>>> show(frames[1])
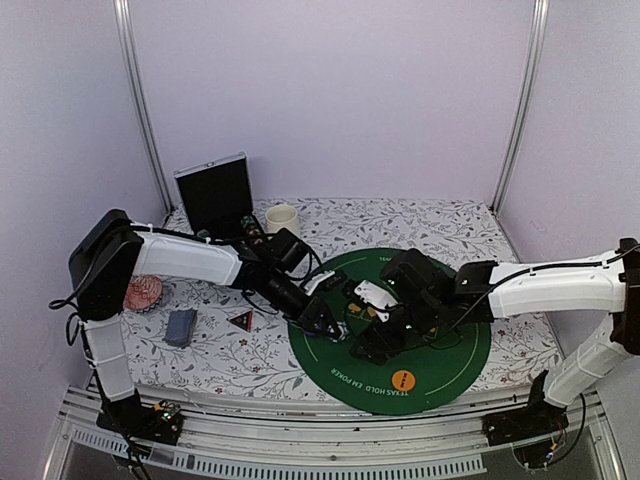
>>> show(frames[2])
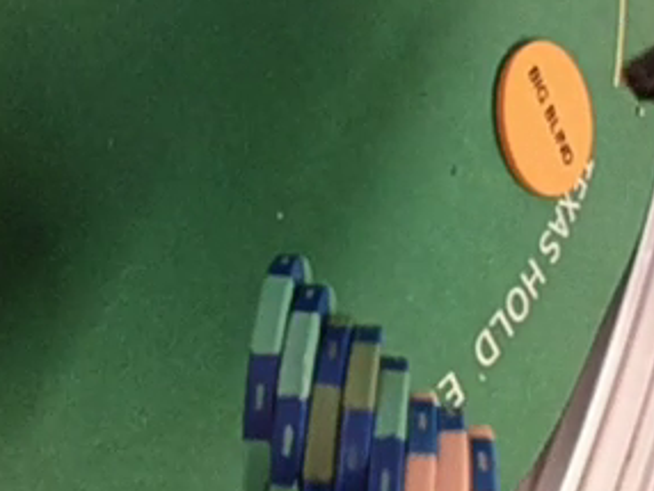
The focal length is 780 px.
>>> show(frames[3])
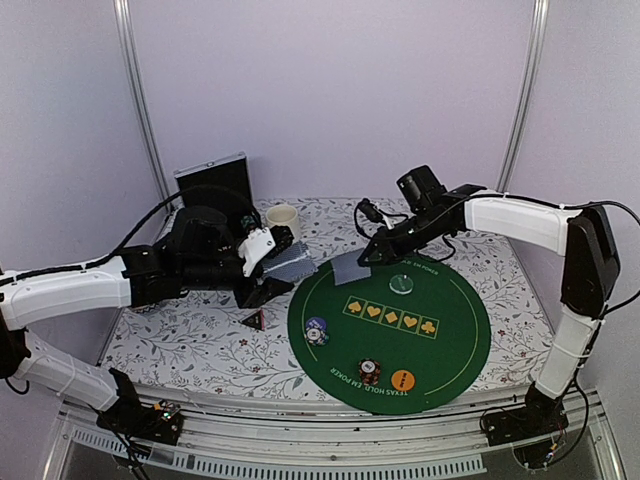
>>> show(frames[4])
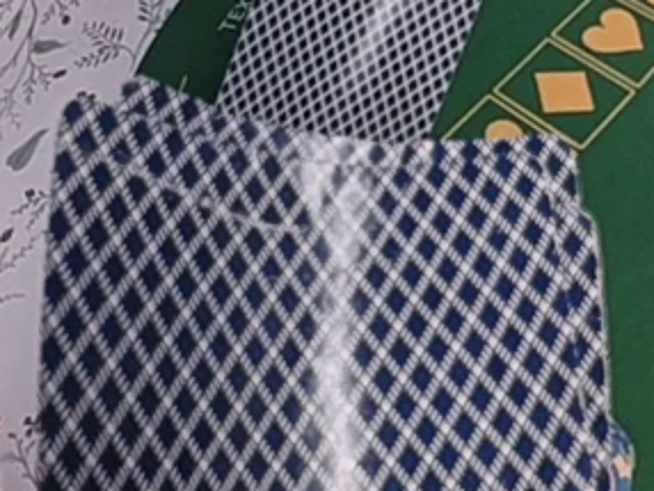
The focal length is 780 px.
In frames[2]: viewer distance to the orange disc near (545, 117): 232mm.
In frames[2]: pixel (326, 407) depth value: 80mm.
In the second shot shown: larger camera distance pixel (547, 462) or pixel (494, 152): Pixel (547, 462).
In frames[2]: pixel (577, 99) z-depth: 245mm.
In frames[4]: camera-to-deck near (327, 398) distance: 77mm.
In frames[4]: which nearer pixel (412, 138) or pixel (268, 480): Pixel (268, 480).
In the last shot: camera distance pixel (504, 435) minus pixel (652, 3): -285mm.
